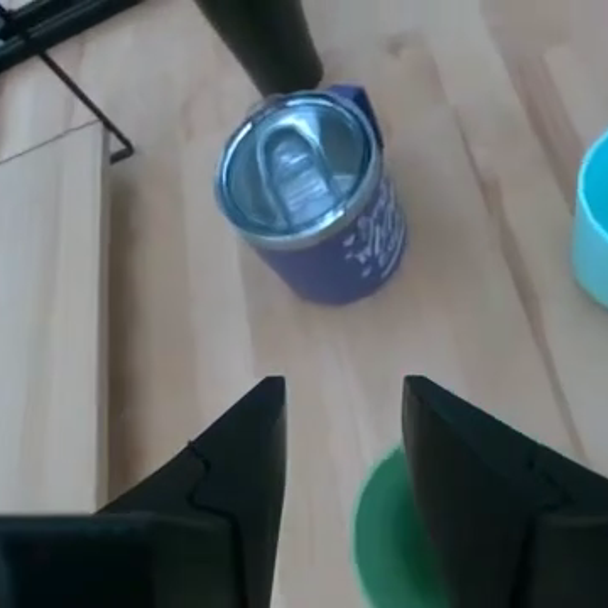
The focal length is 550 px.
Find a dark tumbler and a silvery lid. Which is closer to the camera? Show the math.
Dark tumbler: at (267, 44), depth: about 41.2 cm
Silvery lid: at (298, 168), depth: about 31.9 cm
Comparison: 31.9 < 41.2
Closer to the camera: silvery lid
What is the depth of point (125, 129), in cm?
54.7
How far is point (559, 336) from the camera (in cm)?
32.9
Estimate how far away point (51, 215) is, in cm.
46.8
